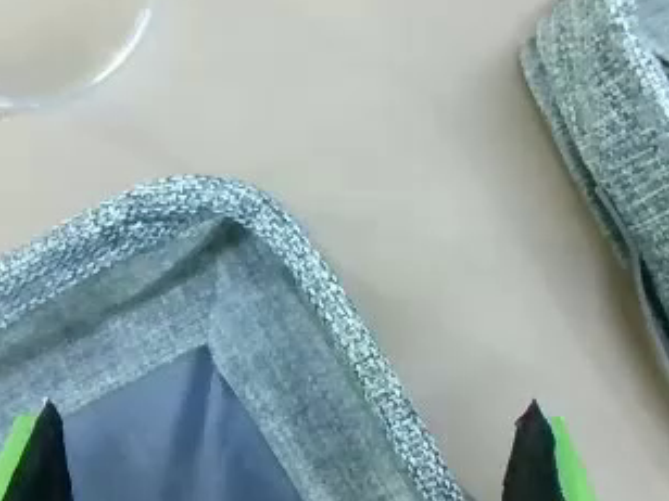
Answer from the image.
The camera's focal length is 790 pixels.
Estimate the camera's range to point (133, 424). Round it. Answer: 23cm
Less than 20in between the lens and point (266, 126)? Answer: yes
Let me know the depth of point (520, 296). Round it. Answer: 25cm
